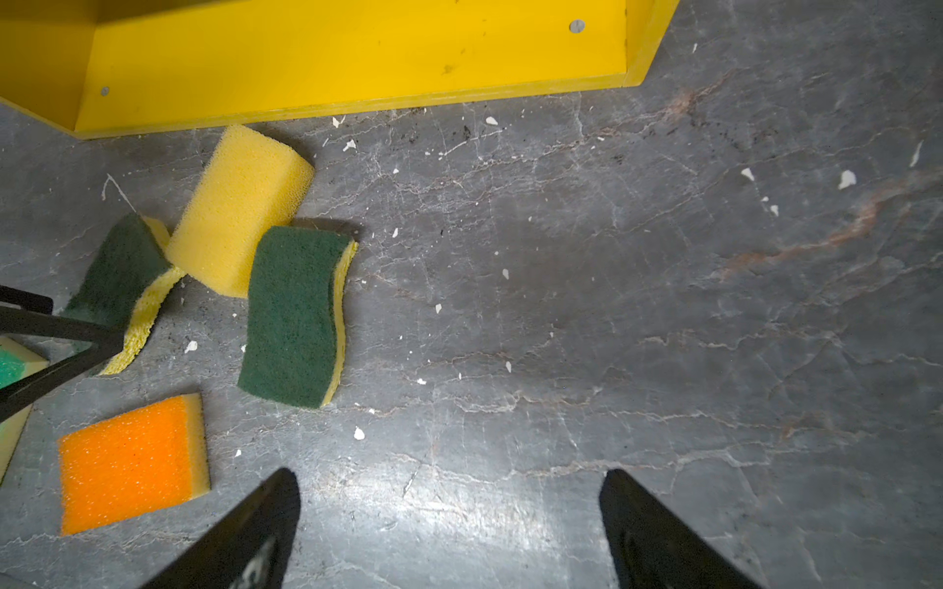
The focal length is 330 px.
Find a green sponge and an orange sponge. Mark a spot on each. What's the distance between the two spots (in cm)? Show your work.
Green sponge: at (292, 362), depth ≈ 21.8 cm
Orange sponge: at (132, 463), depth ≈ 24.0 cm
Gap across the image ≈ 14.6 cm
Depth gap = 24.0 - 21.8 = 2.2 cm
Total distance = sqrt(gap across the image^2 + depth gap^2) = sqrt(14.6^2 + 2.2^2) = 14.8 cm
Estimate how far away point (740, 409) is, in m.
0.182
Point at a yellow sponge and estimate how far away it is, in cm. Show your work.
Location: (257, 176)
Opposite edges: (204, 284), (275, 140)
Apparent size = sqrt((275 - 204)^2 + (284 - 140)^2) = 161 px
True size ≈ 11.2 cm
Distance = focal length * true size / apparent size = 330 * 11.2 / 161 = 23.0 cm
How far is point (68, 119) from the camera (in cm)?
31.4
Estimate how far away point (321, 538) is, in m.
0.223
